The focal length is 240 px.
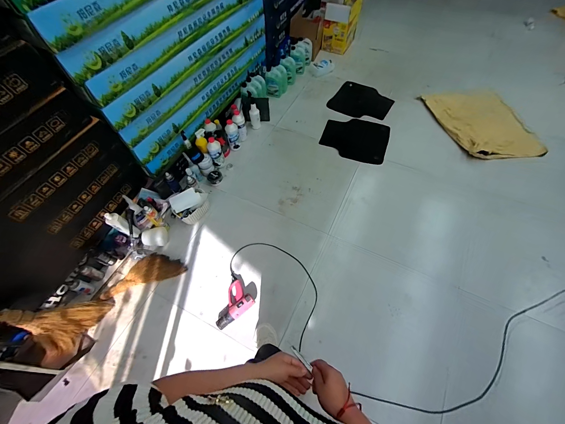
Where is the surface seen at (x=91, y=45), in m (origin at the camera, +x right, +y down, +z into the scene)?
(-0.837, -0.731, 1.075)

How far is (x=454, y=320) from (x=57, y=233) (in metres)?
2.07

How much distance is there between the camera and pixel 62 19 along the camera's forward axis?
0.96 m

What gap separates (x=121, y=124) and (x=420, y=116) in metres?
2.17

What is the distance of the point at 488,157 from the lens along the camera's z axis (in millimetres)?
1841

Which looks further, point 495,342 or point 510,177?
point 510,177

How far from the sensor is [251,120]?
6.566ft

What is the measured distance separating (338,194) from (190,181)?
3.370ft

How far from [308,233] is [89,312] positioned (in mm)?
1283

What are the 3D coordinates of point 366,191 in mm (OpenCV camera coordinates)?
(594, -149, 1744)

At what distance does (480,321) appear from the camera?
123.8cm

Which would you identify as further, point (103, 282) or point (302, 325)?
point (103, 282)

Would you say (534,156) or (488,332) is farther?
(534,156)

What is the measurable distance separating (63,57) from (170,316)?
1294mm

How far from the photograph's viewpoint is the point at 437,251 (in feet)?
4.83

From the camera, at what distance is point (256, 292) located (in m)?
1.41

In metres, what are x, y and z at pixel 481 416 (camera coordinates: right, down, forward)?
(0.871, 0.896, 1.072)

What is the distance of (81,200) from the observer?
4.174ft

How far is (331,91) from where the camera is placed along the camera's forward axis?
231.2 centimetres

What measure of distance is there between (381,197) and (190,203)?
131.4 centimetres

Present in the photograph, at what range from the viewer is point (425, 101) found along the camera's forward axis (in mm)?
2107

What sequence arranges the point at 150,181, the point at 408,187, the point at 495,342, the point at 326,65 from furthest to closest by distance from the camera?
1. the point at 326,65
2. the point at 408,187
3. the point at 150,181
4. the point at 495,342

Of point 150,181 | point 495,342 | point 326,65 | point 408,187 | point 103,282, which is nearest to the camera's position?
point 495,342
